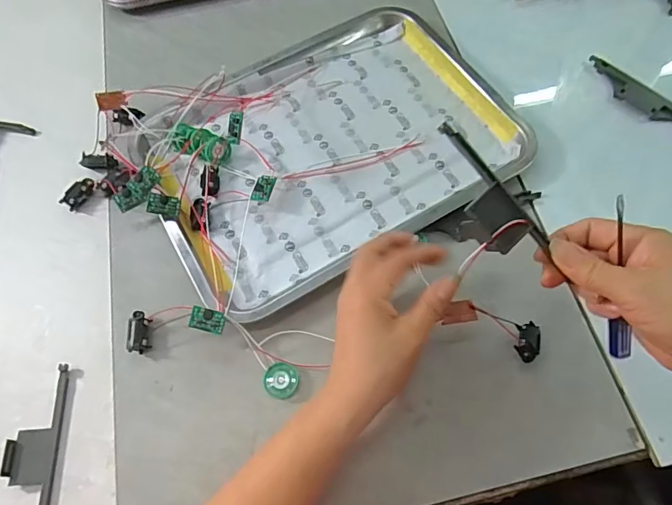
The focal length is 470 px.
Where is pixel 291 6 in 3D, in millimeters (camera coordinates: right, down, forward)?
(-56, -309, 596)

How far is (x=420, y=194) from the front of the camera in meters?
0.459

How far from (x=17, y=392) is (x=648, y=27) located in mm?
743

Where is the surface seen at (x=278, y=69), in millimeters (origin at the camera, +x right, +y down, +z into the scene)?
(-64, -202, 524)

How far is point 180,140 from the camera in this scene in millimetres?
477

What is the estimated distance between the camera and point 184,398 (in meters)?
0.389

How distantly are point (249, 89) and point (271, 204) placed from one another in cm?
14.8

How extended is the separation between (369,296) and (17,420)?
0.309 m

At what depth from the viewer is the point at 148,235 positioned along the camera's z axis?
455 millimetres

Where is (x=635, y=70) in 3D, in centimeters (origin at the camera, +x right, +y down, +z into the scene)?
(33.4, -20.3, 52.6)

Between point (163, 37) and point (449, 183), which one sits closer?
point (449, 183)

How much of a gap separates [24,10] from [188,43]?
20.6 cm

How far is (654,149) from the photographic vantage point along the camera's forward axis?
47.0 centimetres

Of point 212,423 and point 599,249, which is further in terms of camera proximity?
point 212,423

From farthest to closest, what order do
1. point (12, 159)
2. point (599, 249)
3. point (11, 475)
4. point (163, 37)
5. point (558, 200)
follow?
1. point (163, 37)
2. point (12, 159)
3. point (558, 200)
4. point (11, 475)
5. point (599, 249)

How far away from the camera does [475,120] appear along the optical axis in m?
0.492

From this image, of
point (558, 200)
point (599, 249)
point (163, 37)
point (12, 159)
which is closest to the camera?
point (599, 249)

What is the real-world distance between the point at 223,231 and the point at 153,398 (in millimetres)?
159

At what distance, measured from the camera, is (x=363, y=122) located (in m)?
0.499

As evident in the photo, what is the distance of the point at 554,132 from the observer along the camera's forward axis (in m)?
0.479

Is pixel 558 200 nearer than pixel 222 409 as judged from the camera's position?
No

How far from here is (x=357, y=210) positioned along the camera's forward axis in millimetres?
455

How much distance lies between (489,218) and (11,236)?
1.462ft
